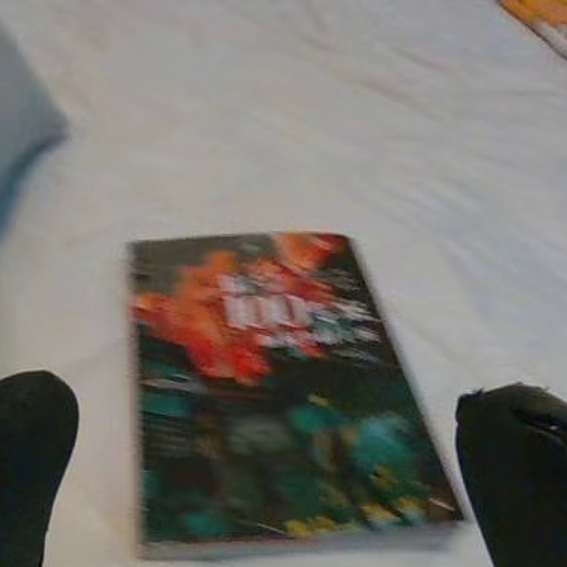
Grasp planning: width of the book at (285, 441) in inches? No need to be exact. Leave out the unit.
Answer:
5
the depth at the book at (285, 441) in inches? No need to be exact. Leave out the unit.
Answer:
11
